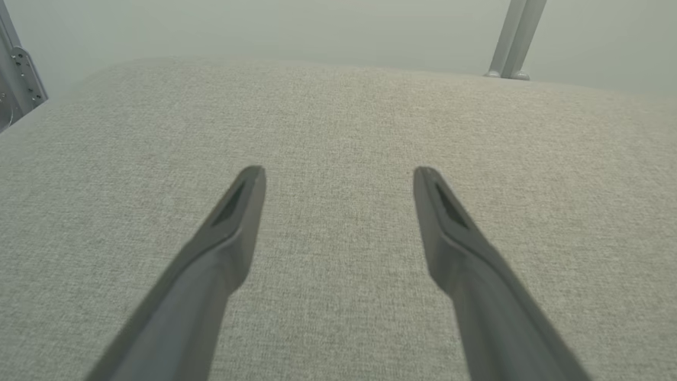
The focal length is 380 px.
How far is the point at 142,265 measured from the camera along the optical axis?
19.5 centimetres

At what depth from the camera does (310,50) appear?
67.8 cm

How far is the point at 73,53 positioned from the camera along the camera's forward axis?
67.2 cm

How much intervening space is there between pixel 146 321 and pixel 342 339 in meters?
0.12

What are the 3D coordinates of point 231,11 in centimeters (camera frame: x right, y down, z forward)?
(-18.5, -31.2, 62.0)

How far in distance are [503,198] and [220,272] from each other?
21.4 centimetres

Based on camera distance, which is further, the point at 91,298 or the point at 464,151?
the point at 464,151

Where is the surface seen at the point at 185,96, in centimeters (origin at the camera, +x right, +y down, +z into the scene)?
(-13.8, -8.5, 32.6)

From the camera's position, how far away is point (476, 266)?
80 millimetres

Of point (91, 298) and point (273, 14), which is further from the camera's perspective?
point (273, 14)

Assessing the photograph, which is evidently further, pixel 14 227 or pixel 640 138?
pixel 640 138

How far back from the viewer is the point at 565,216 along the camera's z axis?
0.24 metres

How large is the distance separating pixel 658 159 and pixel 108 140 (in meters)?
0.43

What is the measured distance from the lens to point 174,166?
253mm

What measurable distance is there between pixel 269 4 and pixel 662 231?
60.5 centimetres

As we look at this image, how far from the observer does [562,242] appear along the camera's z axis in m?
0.22

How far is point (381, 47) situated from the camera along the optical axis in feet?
2.22

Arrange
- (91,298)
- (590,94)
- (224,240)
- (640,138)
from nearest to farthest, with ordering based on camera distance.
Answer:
(224,240)
(91,298)
(640,138)
(590,94)

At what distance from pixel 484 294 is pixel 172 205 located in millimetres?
199

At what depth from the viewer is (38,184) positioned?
0.23 m

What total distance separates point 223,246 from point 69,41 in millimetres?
804

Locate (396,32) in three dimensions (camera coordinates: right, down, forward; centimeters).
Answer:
(10.7, -28.6, 65.5)

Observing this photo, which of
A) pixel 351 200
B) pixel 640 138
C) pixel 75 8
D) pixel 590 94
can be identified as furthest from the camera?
pixel 75 8
